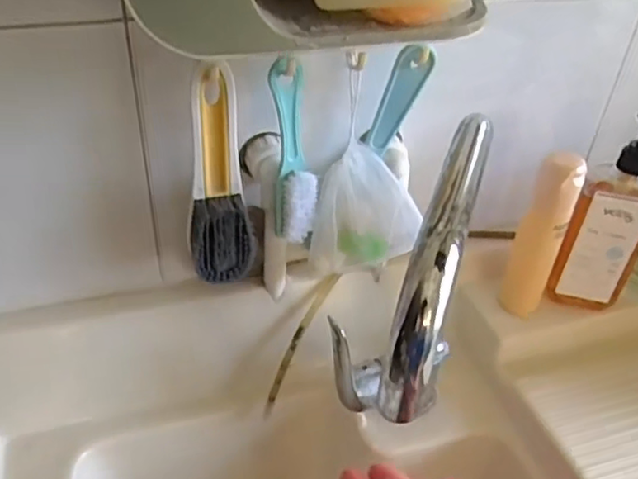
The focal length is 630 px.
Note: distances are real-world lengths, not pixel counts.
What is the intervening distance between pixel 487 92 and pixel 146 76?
364 mm

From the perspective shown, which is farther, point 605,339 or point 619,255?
point 605,339

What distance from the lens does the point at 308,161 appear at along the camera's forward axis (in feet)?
1.800

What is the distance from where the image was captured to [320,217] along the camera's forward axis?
0.532 metres

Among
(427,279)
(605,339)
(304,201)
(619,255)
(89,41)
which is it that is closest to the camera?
(427,279)

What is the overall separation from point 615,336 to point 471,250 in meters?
0.175

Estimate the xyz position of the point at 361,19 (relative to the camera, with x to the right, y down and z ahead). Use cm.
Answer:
(2.8, -14.2, 40.9)

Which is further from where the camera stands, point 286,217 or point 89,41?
point 286,217

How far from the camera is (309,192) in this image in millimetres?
510

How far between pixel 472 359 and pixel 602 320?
146 millimetres

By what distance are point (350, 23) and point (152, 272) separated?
299 millimetres

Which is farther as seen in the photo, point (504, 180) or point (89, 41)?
point (504, 180)

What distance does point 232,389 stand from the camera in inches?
24.57

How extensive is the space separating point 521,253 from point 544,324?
5.24 inches

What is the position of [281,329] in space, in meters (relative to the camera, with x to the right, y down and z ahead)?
(-0.036, 0.088, 0.614)

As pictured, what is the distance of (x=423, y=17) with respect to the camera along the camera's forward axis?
0.398 metres

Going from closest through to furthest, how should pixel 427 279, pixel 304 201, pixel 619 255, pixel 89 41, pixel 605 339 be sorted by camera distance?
pixel 427 279
pixel 89 41
pixel 304 201
pixel 619 255
pixel 605 339

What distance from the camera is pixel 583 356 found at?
26.77 inches

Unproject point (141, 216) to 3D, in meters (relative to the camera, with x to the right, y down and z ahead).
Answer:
(-0.154, -0.020, 0.548)

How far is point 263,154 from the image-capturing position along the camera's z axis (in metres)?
0.522

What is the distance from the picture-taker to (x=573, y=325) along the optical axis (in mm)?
687

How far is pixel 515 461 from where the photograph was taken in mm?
586

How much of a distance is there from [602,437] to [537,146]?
311 millimetres
